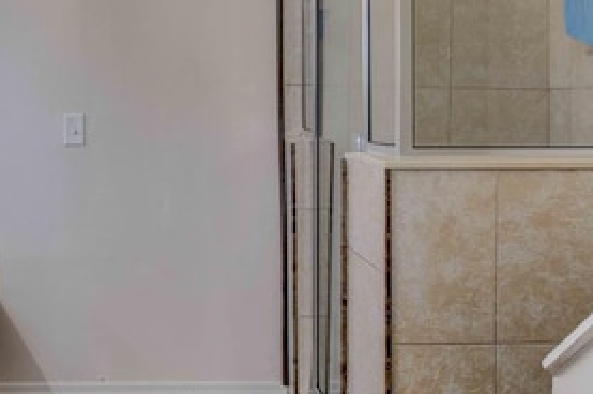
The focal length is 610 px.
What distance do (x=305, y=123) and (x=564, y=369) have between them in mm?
1279

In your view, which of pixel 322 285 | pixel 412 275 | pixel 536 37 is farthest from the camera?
pixel 322 285

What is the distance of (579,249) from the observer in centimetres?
166

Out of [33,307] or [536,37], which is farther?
[33,307]

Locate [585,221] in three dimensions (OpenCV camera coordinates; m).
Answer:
(0.65, 0.04, 1.65)

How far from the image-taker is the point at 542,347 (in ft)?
5.51

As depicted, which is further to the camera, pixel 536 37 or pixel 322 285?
pixel 322 285

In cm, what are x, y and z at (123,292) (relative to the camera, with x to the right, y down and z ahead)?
(-68, 38, 238)

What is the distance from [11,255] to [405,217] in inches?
59.9

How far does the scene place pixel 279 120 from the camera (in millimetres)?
2389

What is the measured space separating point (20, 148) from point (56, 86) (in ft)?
0.92

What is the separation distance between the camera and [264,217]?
2.46 m

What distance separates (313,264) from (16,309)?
116cm

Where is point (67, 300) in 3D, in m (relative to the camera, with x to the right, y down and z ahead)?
(-0.90, 0.41, 2.33)

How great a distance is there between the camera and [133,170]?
7.57 feet

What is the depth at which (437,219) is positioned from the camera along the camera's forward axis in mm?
1567

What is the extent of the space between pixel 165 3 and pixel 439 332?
1455 millimetres

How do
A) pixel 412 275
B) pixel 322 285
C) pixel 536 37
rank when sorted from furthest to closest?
pixel 322 285
pixel 536 37
pixel 412 275

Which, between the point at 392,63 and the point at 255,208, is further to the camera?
the point at 255,208

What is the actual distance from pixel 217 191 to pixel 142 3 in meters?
0.79

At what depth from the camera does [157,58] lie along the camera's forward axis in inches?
88.6

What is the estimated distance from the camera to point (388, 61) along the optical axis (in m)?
1.64

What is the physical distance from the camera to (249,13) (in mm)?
2307
